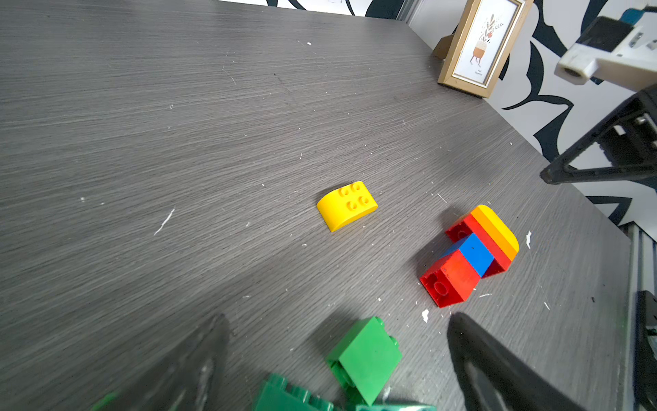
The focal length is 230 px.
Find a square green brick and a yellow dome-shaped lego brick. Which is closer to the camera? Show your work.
Square green brick: pixel (363, 360), depth ~ 15.2 cm
Yellow dome-shaped lego brick: pixel (347, 203), depth ~ 23.0 cm
Compare the depths: 15.2 < 23.0
Closer to the camera: square green brick
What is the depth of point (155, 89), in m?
0.25
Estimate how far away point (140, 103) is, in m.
0.23
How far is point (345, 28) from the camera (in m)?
0.51
